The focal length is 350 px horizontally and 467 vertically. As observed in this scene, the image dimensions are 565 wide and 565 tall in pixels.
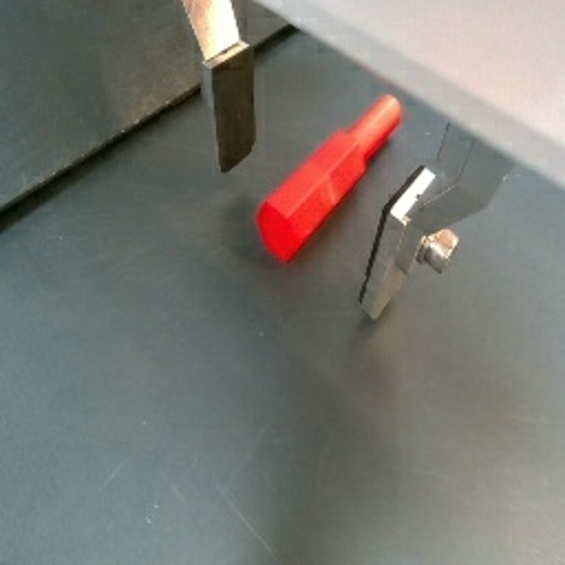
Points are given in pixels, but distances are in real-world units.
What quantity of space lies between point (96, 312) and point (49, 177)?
6.9 centimetres

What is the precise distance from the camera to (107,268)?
0.149 metres

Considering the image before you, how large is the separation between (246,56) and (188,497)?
12.9 centimetres

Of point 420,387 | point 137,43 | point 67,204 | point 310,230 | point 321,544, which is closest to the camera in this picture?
point 321,544

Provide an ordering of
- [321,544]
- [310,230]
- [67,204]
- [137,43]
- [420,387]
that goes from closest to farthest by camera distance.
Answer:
[321,544] → [420,387] → [310,230] → [67,204] → [137,43]

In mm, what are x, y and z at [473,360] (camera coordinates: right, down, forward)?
(73, 21, 126)

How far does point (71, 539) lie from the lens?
9.7cm

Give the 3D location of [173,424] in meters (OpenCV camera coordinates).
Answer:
(-0.034, 0.035, 0.114)

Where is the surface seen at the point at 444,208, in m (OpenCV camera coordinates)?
(0.046, -0.016, 0.093)

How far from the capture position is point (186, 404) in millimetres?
118

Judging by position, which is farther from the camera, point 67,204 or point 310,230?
point 67,204

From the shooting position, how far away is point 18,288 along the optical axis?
0.143 meters

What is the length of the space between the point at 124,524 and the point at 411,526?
0.273ft

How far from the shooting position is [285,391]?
0.120 metres

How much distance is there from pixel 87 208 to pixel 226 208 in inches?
2.69

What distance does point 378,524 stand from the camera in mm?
99

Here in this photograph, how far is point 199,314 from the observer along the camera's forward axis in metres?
0.137

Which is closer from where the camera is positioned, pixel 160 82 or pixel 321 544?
pixel 321 544

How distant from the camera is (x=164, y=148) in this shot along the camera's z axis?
19.4 centimetres

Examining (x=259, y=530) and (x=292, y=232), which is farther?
(x=292, y=232)

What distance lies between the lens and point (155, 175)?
18.2cm

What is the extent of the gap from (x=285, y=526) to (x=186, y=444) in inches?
1.44

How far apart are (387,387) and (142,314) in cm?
9.5
